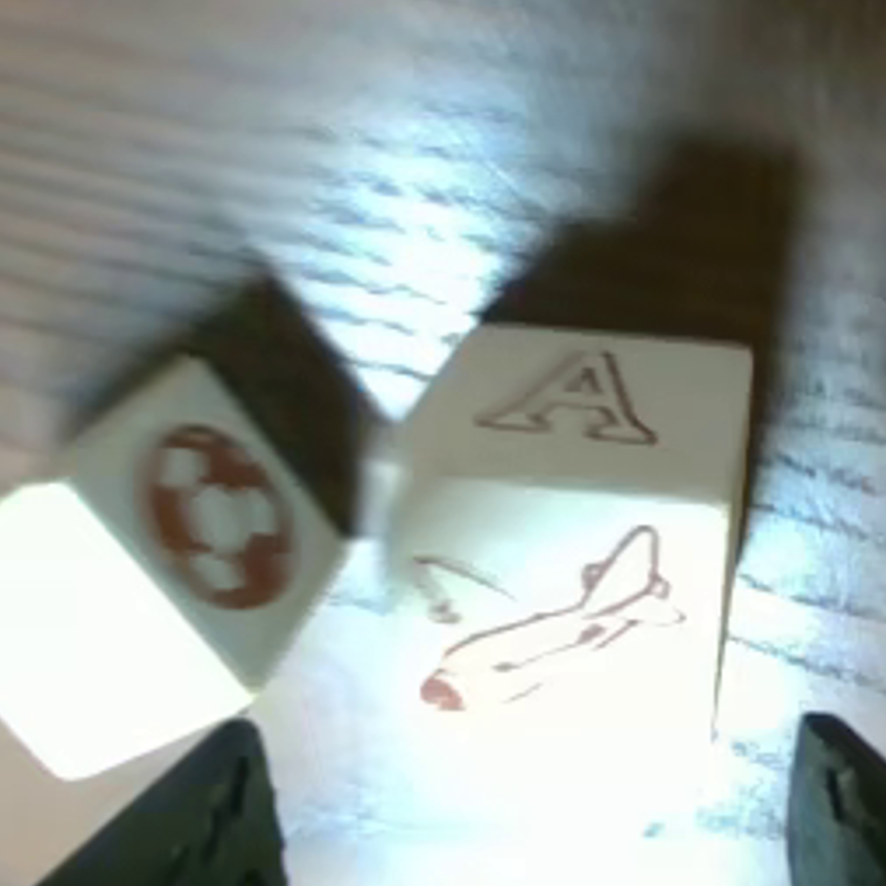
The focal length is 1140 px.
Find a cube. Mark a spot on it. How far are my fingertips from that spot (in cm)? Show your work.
Where the fingertips would meet: pixel (512, 819), depth ≈ 9.5 cm
Cube: pixel (576, 428), depth ≈ 10.2 cm
Ahead = object depth - fingertip depth = 10.2 - 9.5 = 0.7 cm
Right of the fingertips ≈ 0.6 cm
Down from the fingertips ≈ -3.2 cm
Distance = sqrt(ahead^2 + right^2 + down^2) = sqrt(0.7^2 + 0.6^2 + (-3.2)^2) = 3.3 cm
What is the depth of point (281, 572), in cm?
12.7
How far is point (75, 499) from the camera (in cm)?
11.0
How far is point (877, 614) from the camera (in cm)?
12.6
